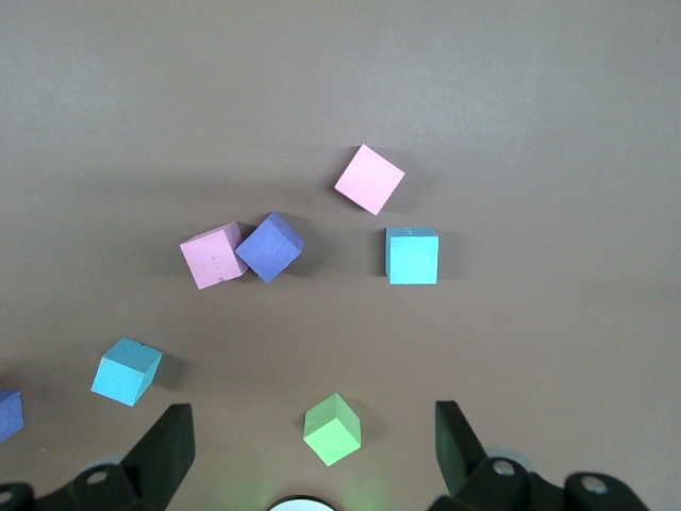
Is the pink cube at pixel (369, 180) on the left or right of the gripper as seen in the photo?
a. left b. right
Answer: b
How far laterally do the gripper fingers have to travel to be aligned with the light blue cube at pixel (412, 247)?
a. 98 millimeters to the right b. 98 millimeters to the left
Answer: a
depth from camera for the purple block at pixel (270, 249)
a. 358 millimeters b. 505 millimeters
Answer: b
Is the purple block at pixel (270, 249) located at the right of the gripper, in this picture?
a. Yes b. No
Answer: b
Teleop check: in the wrist view, should I jog up or down to line up with the purple block at pixel (270, 249), and how far?
a. 29 millimeters up b. 29 millimeters down
Answer: a
How far to go forward till I'm level with the light blue cube at pixel (412, 247)?
a. 161 millimeters b. 76 millimeters c. 341 millimeters
Answer: c
How far should the end effector advance along its axis to be level with the pink cube at pixel (369, 180)?
a. 521 millimeters b. 834 millimeters c. 1334 millimeters d. 325 millimeters
Answer: d
